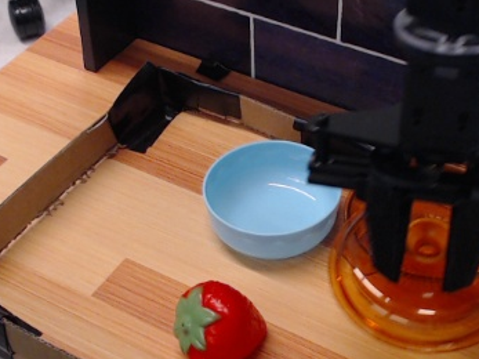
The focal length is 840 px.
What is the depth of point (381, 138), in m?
0.320
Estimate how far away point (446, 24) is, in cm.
28.5
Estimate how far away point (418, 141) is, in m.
0.314
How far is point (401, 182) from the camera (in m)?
0.333
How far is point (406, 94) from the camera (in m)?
0.304
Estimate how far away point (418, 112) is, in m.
0.307
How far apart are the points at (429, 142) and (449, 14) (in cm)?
5.0
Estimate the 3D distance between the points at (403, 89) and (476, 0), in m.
0.043
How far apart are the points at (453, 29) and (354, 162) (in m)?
0.075
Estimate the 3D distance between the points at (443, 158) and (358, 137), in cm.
3.4
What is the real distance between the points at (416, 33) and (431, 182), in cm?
6.6
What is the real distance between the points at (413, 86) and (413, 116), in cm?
1.2
